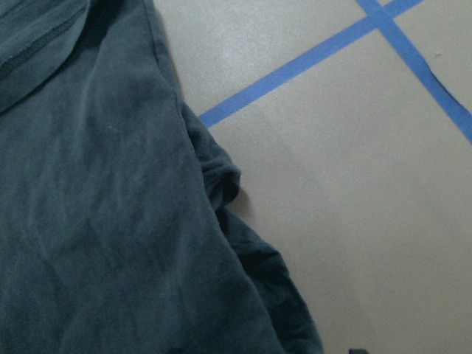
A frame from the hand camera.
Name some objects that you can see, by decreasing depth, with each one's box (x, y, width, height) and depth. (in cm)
1. blue tape: [200, 0, 223, 128]; 20.2 cm
2. dark gray cloth: [0, 0, 322, 354]; 18.3 cm
3. blue tape: [357, 0, 115, 143]; 18.0 cm

